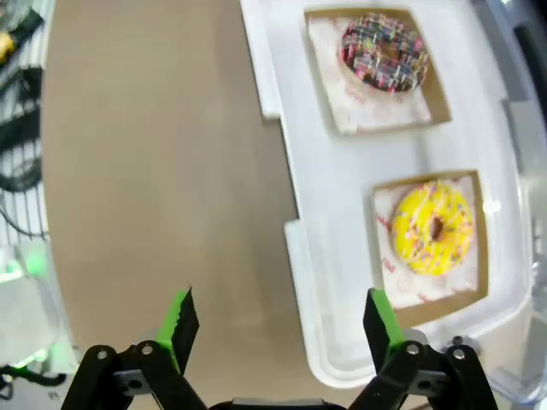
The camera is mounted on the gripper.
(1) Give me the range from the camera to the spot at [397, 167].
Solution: I'd say 296 mm.
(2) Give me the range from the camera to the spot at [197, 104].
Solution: I'd say 289 mm.
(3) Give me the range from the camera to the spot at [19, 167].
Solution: I'd say 404 mm.
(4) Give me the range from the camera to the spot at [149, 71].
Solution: I'd say 285 mm.
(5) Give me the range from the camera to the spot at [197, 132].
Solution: I'd say 289 mm.
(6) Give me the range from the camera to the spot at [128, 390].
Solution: I'd say 96 mm.
